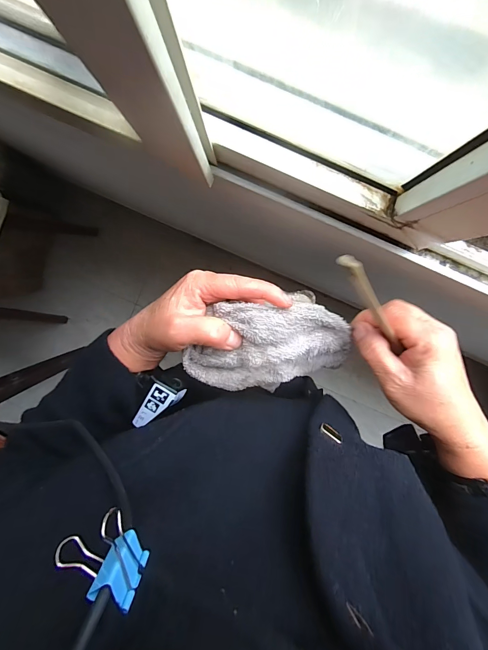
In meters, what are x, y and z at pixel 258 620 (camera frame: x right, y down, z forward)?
(0.006, 0.118, 0.138)

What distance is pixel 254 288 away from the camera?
0.261 m

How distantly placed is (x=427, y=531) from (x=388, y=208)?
22.6 centimetres

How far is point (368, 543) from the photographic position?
0.205 meters

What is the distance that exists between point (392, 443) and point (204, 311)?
0.720 feet

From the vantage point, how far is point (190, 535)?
0.579ft

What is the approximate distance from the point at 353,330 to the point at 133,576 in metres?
0.231

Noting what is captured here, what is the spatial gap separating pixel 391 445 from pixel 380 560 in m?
0.141

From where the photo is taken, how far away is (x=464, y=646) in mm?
169

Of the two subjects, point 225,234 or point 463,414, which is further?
point 225,234

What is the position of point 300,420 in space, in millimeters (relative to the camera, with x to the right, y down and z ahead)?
(44, 75, 267)

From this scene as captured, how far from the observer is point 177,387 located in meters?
0.316

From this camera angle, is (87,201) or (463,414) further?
(87,201)

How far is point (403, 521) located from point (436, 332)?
5.23 inches

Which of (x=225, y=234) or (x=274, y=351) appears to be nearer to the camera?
(x=274, y=351)

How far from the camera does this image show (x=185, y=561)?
0.538ft

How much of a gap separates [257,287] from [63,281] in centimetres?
125.5

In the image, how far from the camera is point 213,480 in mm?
211

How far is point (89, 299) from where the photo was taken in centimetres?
136.3

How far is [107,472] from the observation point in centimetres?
20.4

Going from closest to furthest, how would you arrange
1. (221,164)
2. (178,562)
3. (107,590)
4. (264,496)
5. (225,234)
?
(107,590) → (178,562) → (264,496) → (221,164) → (225,234)

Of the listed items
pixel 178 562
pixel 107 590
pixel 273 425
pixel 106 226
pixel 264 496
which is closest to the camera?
pixel 107 590

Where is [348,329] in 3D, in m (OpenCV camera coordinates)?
(0.092, 0.004, 0.298)
